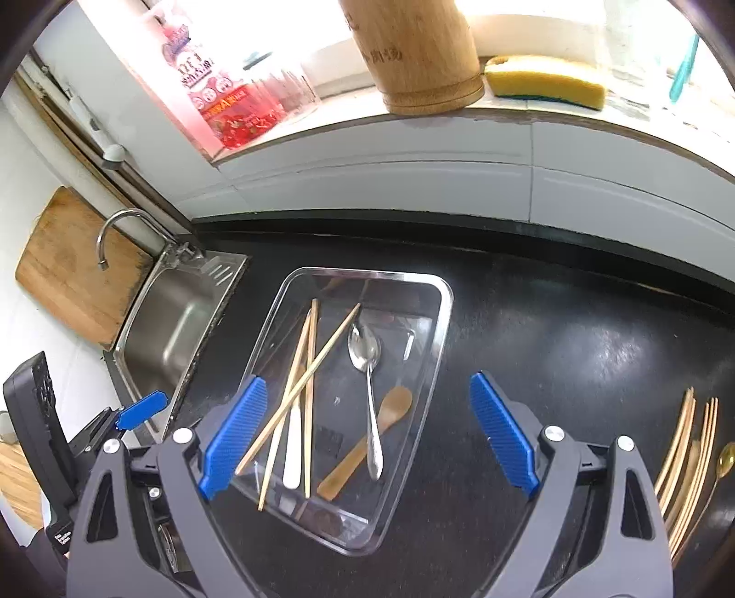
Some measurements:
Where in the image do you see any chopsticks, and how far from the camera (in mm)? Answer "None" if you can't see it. (310, 368), 307 millimeters
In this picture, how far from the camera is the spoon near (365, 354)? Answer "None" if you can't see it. Approx. 300 millimeters
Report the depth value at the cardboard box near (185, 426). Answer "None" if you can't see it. None
